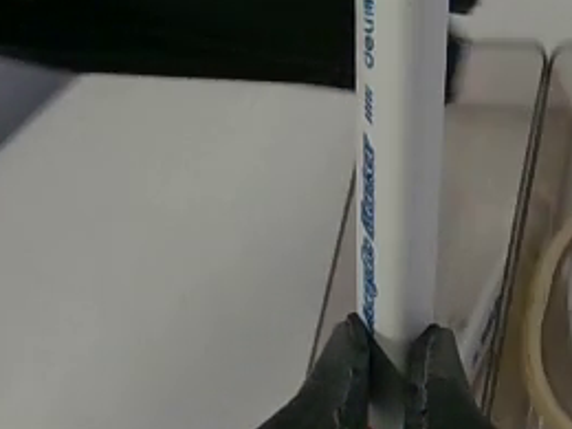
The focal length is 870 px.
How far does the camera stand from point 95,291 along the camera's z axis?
0.50 meters

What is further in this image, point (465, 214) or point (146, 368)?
point (146, 368)

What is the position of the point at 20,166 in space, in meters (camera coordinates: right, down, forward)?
(-0.160, -0.029, 0.564)

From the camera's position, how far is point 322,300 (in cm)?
43.1

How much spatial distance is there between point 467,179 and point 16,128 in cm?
34.3

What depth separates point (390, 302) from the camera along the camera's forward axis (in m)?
0.13

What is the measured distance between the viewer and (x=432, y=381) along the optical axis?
11.0 centimetres

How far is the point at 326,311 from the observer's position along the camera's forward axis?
42.5cm

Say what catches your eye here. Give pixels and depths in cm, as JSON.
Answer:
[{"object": "white pen", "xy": [392, 133], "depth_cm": 11.6}]

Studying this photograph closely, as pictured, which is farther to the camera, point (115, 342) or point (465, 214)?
point (115, 342)

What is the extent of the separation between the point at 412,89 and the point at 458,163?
0.31 metres

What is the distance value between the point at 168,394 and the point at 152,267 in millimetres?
72

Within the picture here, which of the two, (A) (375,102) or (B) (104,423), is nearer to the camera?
(A) (375,102)

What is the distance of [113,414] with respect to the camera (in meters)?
0.47

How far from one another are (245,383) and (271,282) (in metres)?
0.05

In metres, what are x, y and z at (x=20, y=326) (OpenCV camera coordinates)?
(-0.149, 0.064, 0.520)

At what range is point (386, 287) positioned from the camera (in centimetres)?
12.9

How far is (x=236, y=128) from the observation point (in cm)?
49.3
